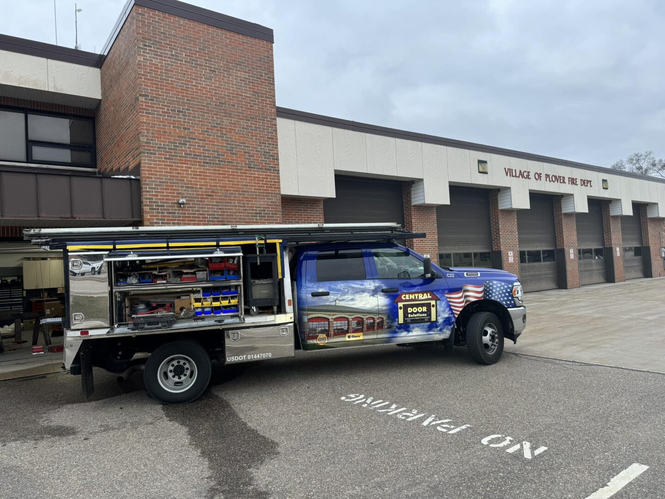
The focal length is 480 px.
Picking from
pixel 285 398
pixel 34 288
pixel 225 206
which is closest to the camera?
pixel 285 398

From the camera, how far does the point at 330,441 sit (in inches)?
181

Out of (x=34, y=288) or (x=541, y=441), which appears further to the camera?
(x=34, y=288)

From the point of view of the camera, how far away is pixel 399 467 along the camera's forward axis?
13.0 feet

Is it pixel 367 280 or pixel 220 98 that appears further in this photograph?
pixel 220 98

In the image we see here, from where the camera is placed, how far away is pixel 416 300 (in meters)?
7.36

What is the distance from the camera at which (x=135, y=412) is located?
232 inches

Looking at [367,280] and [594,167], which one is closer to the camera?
[367,280]

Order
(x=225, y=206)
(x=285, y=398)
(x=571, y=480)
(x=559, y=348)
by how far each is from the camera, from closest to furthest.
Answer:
1. (x=571, y=480)
2. (x=285, y=398)
3. (x=559, y=348)
4. (x=225, y=206)

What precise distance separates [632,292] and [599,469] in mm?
19011

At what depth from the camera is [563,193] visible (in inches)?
865

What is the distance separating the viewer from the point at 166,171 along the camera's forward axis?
10062mm

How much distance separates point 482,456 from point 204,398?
12.5ft

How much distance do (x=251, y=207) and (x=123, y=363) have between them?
540 centimetres

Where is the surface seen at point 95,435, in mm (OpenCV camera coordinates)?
(-2542, 1996, 5102)

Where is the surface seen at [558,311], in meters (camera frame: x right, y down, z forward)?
(6.83, 1.87, 14.38)

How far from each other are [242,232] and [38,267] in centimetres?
1015

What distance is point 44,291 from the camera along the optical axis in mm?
14227

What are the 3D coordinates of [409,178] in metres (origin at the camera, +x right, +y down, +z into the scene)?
(2.64, -2.42, 16.20)

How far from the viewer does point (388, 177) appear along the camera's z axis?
52.3 feet

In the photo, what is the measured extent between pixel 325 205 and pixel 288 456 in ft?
36.5

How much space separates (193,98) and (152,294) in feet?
18.9

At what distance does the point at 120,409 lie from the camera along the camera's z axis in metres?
6.05
